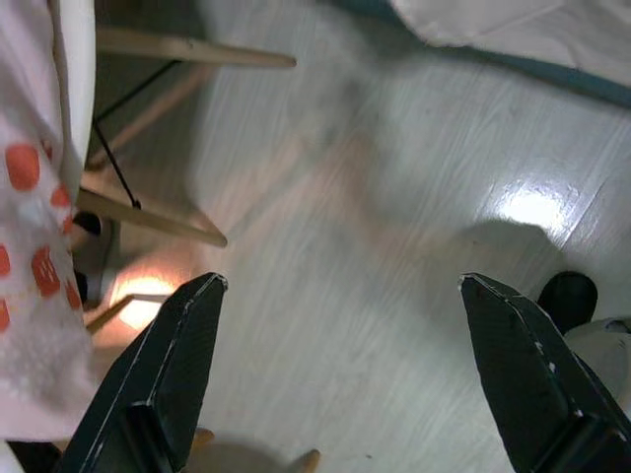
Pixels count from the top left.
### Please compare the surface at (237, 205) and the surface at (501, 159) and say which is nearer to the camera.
the surface at (501, 159)

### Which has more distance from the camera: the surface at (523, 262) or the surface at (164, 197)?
the surface at (164, 197)

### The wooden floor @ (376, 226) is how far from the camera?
around 69.0 cm

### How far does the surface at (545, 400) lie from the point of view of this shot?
around 7.3 cm

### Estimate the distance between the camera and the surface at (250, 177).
around 75.2 cm

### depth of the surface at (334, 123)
around 67.4 cm

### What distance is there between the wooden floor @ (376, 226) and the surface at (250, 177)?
around 25.1 cm

